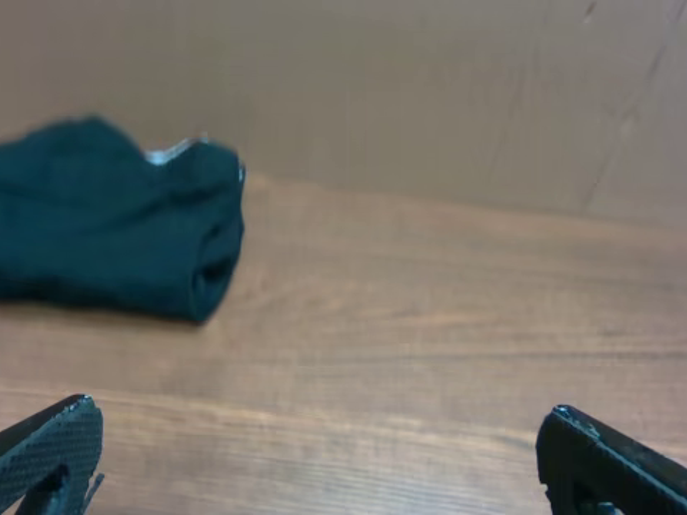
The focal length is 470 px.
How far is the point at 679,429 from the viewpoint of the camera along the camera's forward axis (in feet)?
1.099

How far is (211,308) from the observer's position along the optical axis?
0.356m

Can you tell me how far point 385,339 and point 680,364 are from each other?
0.254 meters

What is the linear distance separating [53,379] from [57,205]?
0.546 ft

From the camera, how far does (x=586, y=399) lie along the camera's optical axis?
1.137 feet

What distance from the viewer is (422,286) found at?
44.2cm

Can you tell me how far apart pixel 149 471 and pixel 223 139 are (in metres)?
0.426

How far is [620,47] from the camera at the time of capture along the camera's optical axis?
1.742 ft

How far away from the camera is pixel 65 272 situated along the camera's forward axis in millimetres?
312

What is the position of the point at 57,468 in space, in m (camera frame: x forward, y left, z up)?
(0.078, 0.050, -0.037)

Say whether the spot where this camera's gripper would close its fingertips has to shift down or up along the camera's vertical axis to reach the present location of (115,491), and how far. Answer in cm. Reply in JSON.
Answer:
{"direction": "down", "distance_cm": 8.7}

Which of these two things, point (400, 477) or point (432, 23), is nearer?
point (400, 477)

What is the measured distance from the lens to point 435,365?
1.155 feet

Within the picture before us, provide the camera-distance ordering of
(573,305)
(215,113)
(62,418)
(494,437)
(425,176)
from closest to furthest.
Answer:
(62,418) < (494,437) < (573,305) < (215,113) < (425,176)

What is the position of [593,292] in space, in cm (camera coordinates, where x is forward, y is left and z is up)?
(48.0, -25.3, -3.6)

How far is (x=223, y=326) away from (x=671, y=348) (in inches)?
15.25

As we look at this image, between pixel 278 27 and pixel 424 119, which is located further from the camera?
pixel 424 119

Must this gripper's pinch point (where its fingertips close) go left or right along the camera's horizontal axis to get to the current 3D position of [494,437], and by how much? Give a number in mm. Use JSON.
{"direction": "right", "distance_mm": 102}

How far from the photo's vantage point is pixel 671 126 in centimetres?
58.5

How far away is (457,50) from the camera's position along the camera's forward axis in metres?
0.525

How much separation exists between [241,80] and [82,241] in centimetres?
28.3

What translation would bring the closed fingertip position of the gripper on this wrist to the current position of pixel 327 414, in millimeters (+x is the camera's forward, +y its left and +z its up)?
(203, 6, -67)

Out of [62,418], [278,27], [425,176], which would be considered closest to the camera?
[62,418]

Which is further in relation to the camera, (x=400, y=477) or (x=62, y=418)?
(x=400, y=477)

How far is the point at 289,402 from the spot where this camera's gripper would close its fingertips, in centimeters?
21.7

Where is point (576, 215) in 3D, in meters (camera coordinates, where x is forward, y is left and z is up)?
(0.651, -0.319, 0.058)

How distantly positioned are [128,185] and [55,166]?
67mm
